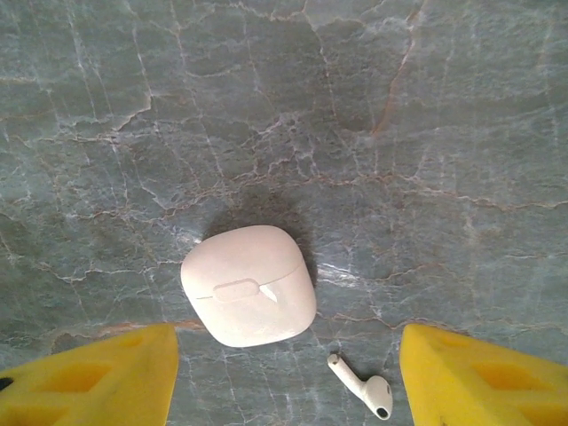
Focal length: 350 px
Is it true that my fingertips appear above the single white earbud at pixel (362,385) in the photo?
Yes
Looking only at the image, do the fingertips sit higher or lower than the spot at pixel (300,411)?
Higher
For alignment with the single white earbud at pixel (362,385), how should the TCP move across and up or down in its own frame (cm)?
Right by 3.3cm and down by 6.3cm
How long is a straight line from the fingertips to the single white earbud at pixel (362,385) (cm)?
Approximately 7.9cm
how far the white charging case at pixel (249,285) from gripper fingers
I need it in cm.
Approximately 2.9cm
